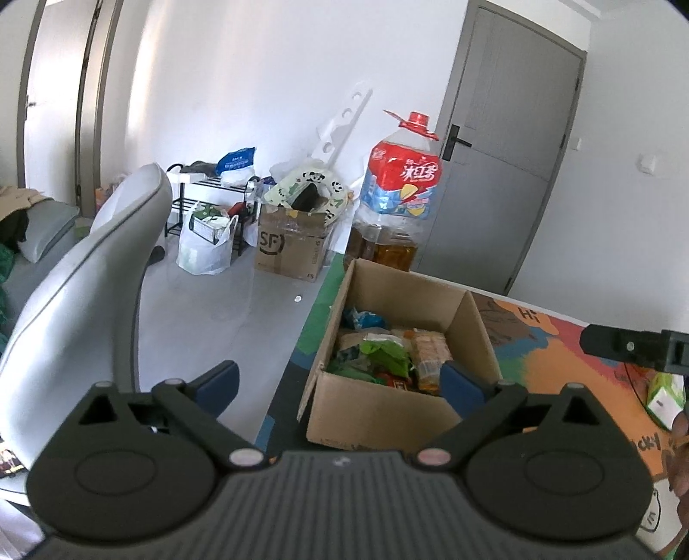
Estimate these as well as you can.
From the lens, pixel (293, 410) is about 0.30 meters away.
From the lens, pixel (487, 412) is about 0.08 meters away.
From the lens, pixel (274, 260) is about 1.88 meters away.
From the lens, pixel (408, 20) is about 1.37 meters away.
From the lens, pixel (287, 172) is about 1.61 meters away.
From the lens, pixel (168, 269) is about 1.72 meters away.
